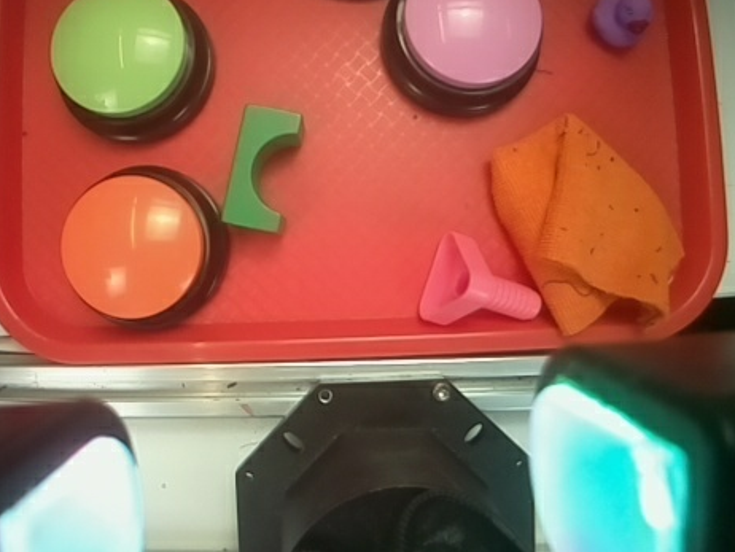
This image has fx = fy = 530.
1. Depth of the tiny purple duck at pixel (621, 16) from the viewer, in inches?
About 11.4 inches
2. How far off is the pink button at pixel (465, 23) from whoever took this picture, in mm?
About 262 millimeters
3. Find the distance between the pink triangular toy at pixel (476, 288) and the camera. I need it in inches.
About 10.5 inches
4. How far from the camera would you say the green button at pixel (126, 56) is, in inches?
About 9.9 inches
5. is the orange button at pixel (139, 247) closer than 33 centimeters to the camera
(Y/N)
Y
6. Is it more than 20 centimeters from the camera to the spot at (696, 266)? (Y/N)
Y
